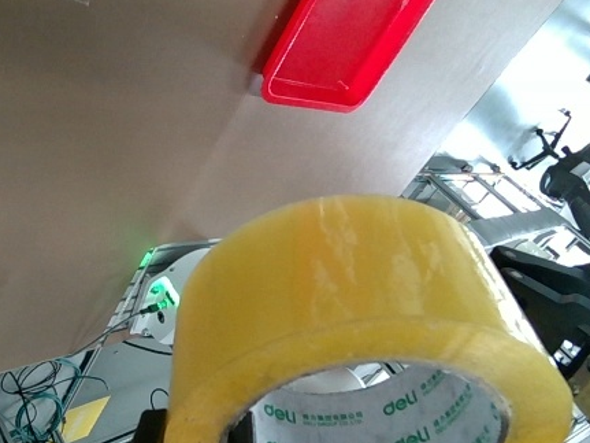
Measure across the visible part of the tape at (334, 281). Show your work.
Physical size ≈ 9.0 cm
Edge pixels: (174, 354), (551, 362)
Apparent size = sqrt((551 - 174)^2 + (362 - 354)^2) = 377 px
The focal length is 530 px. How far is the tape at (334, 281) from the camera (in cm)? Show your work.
Depth = focal length * physical size / apparent size = 530 * 9.0 / 377 = 12.7 cm
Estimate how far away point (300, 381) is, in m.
0.205
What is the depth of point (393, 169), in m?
1.279
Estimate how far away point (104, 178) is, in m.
0.701
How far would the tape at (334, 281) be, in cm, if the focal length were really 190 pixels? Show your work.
Depth = focal length * physical size / apparent size = 190 * 9.0 / 377 = 4.5 cm
